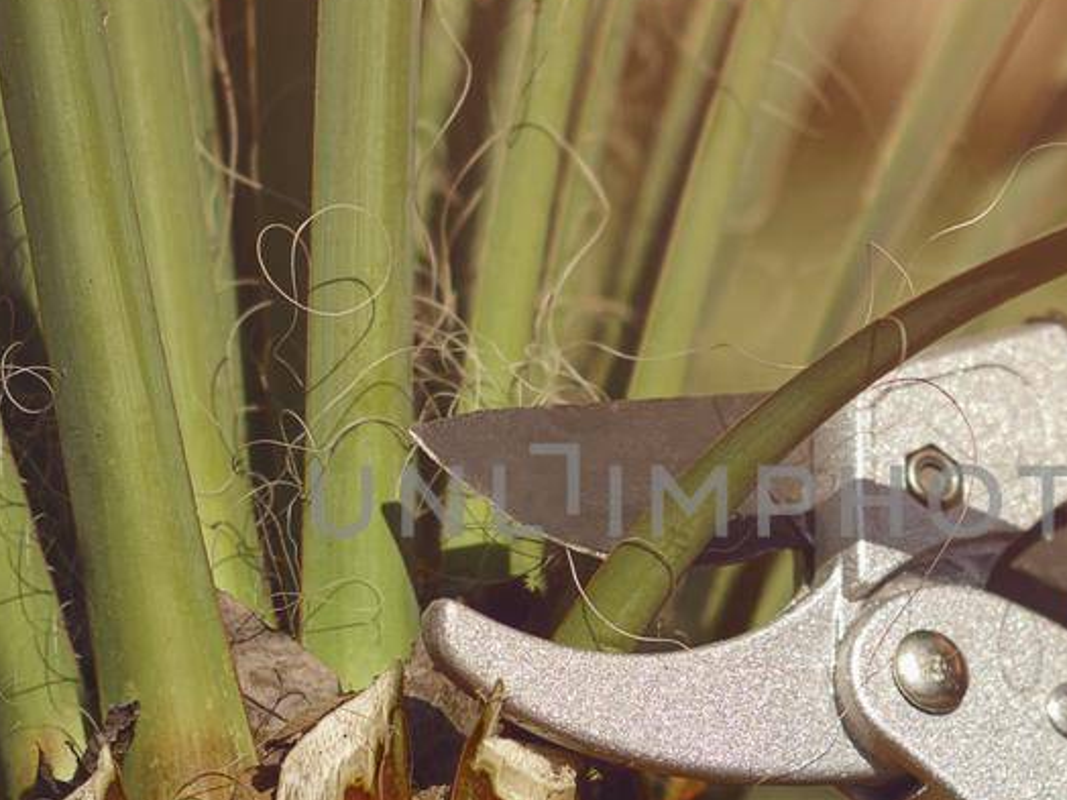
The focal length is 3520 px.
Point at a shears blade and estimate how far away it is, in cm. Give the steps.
Position in the image: (613, 473)
Opposite edges: (418, 442), (813, 505)
Size in the image = √((813 − 418)² + (505 − 442)²) = 400 px
Real size ≈ 4.5 cm
Depth = focal length × real size ÷ size in the image = 3520 × 4.5 ÷ 400 = 39.6 cm
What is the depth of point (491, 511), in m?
0.40
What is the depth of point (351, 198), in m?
0.39
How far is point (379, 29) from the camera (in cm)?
38.8
